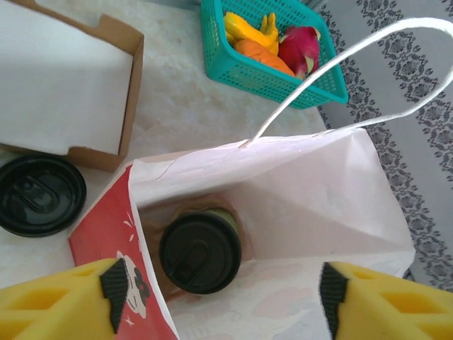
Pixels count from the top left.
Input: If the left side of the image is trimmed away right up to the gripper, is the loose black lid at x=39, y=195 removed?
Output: Yes.
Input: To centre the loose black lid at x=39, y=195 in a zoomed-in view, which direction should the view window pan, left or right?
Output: Left.
